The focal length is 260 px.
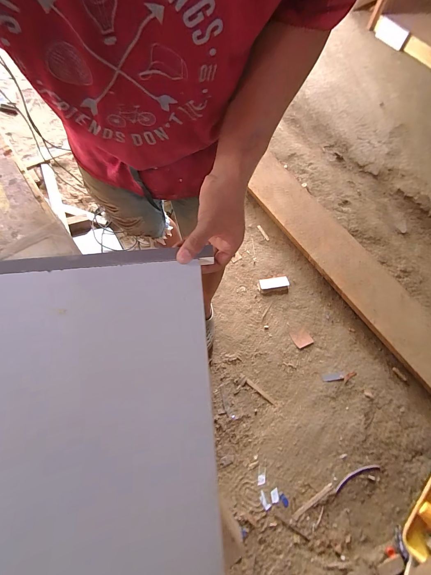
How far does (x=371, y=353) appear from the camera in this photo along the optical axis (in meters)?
1.195

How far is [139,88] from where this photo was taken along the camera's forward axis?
0.270 metres

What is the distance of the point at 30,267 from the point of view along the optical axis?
1.156 ft

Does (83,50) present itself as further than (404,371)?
No

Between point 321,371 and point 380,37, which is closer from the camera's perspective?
point 321,371

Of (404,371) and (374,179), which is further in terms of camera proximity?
(374,179)

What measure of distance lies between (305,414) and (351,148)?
1.542 meters

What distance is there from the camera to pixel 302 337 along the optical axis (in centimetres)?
122.9

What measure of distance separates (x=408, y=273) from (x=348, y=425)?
81.1cm

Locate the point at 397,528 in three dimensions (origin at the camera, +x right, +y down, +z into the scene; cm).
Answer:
(69.1, 91.6, 97.3)

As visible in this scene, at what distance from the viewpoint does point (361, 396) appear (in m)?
1.137

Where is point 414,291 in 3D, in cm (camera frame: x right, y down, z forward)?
(100.0, 2.0, 128.5)

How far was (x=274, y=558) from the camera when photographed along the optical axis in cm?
92.7

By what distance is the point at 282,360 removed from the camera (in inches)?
46.63

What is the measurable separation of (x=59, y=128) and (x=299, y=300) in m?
1.818

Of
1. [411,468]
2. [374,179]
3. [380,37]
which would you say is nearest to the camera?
[411,468]

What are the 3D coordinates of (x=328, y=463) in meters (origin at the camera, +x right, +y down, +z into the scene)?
(0.463, 0.724, 1.050)

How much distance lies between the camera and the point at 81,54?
232 millimetres

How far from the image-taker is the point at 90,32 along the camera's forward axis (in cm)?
21.5

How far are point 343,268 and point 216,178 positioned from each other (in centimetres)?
116.5

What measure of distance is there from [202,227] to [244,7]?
20.1 centimetres

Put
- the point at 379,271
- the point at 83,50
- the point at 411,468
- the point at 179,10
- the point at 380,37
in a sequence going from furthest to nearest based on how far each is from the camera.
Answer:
the point at 380,37
the point at 379,271
the point at 411,468
the point at 83,50
the point at 179,10

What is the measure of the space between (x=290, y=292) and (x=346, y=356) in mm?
393
